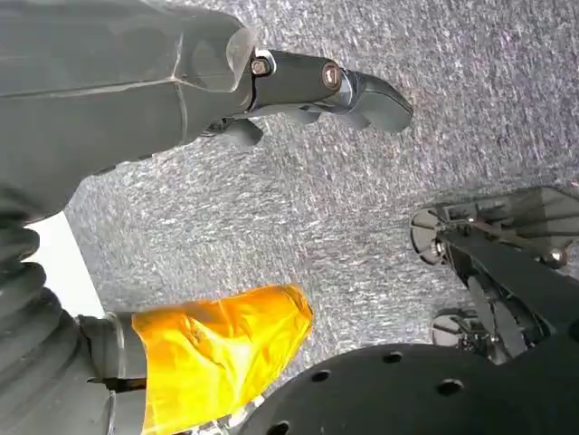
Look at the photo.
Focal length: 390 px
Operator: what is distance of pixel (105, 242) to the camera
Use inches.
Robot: Roughly 44.0 in.
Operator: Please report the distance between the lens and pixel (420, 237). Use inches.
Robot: About 24.2 in.
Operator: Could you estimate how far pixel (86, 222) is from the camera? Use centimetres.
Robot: Somewhere near 113.8 cm.
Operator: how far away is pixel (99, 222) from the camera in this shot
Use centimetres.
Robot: Around 110.2 cm.
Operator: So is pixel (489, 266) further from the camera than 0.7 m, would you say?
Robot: No.
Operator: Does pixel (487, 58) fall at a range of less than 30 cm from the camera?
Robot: No.
